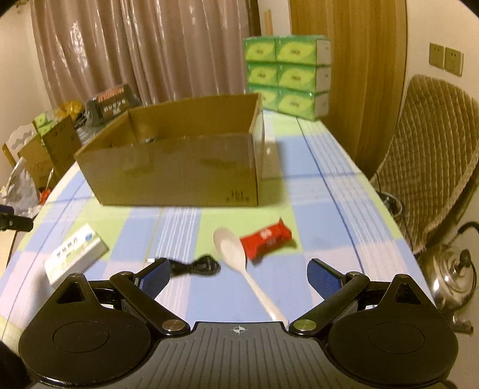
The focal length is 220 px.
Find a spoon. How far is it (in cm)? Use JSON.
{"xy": [228, 245], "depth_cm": 28.5}
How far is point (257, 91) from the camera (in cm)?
65.2
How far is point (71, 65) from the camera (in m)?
1.11
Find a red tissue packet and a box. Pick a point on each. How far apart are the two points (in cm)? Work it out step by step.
Red tissue packet: pixel (271, 237), depth ≈ 27.3 cm
Box: pixel (190, 151), depth ≈ 29.3 cm
Difference in the image plane ≈ 15.4 cm
Depth difference = 29.3 - 27.3 = 2.0 cm
Total distance = sqrt(difference in the image plane^2 + depth difference^2) = sqrt(15.4^2 + 2.0^2) = 15.5 cm
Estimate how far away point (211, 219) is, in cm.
34.4
